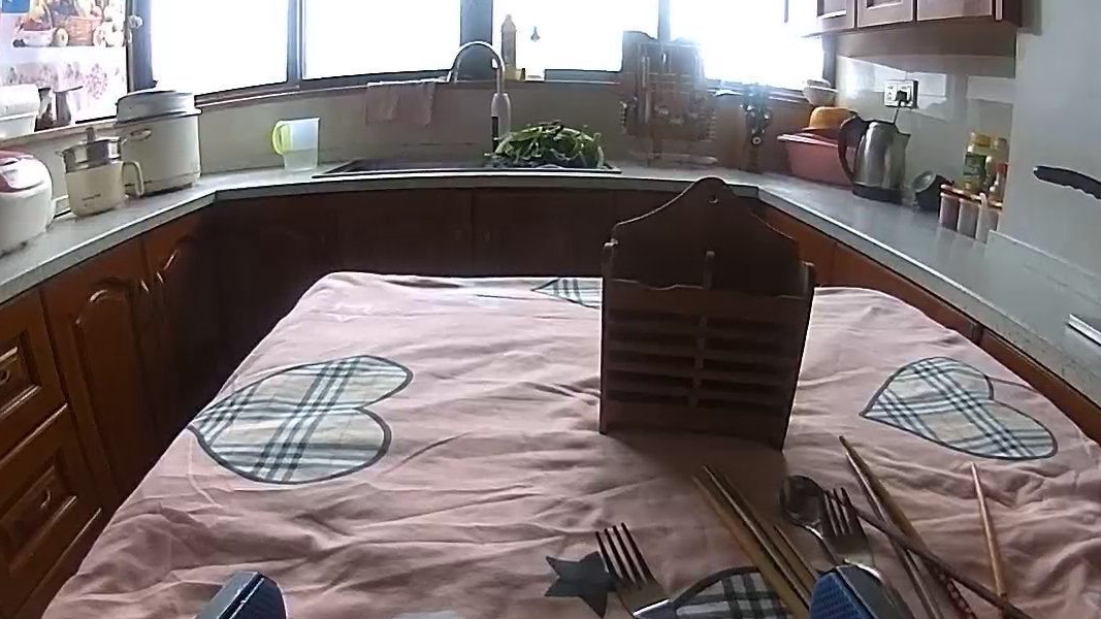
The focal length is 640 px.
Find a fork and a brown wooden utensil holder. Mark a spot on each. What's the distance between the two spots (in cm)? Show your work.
Fork: pixel (639, 589), depth ≈ 32.1 cm
Brown wooden utensil holder: pixel (708, 296), depth ≈ 41.8 cm
Gap in the image plane ≈ 17.8 cm
Depth gap = 41.8 − 32.1 = 9.7 cm
Distance = √(gap in the image plane² + depth gap²) = √(17.8² + 9.7²) = 20.3 cm
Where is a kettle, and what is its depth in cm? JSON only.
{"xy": [880, 142], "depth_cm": 146.7}
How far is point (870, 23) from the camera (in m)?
1.27
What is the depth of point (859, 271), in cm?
102.3
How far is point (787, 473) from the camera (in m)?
0.42
